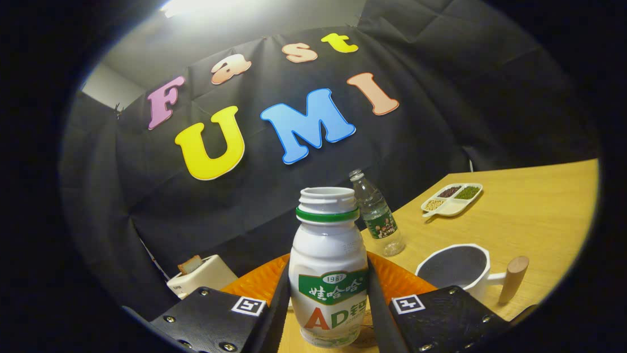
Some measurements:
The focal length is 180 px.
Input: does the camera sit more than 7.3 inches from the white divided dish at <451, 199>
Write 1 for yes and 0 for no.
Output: 1
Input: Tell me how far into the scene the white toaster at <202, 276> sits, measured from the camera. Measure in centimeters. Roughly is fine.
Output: 31
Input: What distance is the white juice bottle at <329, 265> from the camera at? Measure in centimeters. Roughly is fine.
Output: 10
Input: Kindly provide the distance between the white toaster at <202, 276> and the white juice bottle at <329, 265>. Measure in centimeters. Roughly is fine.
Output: 40
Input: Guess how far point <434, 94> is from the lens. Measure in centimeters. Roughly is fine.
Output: 82
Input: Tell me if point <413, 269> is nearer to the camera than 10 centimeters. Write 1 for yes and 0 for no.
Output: 0
